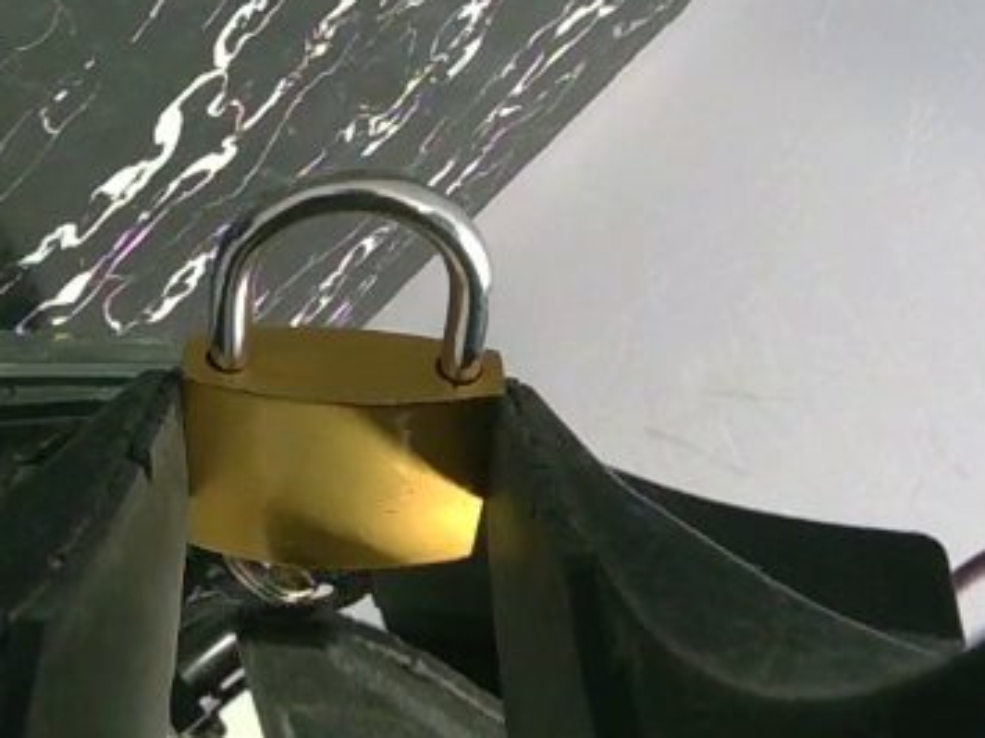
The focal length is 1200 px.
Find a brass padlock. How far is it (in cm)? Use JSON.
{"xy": [331, 417], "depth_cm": 13.8}
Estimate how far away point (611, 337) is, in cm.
76.6
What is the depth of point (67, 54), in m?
0.354
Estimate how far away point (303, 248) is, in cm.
60.0
